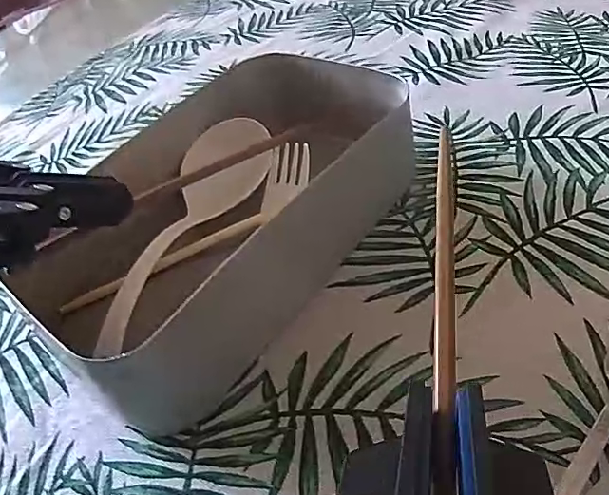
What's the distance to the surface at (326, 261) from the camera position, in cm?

Around 26.3 cm.

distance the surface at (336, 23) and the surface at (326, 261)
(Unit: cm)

Somewhere around 30.8 cm.

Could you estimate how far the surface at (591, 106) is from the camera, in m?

Somewhere near 0.332 m.

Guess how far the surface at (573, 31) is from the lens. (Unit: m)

0.414 m, roughly.

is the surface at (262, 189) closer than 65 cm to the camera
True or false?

true

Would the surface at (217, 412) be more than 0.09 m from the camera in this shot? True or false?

true

